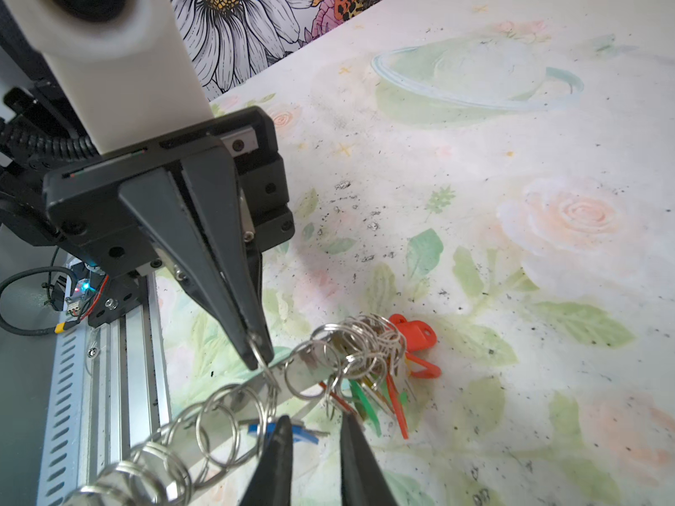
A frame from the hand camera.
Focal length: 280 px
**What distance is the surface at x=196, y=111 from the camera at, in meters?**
0.125 m

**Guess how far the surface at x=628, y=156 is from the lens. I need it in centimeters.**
27.5 cm

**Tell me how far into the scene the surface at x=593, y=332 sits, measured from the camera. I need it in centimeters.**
20.4 cm

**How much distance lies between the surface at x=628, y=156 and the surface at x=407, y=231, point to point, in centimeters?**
19.6 cm

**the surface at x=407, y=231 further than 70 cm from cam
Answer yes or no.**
No

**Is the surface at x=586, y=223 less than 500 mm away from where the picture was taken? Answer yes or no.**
Yes

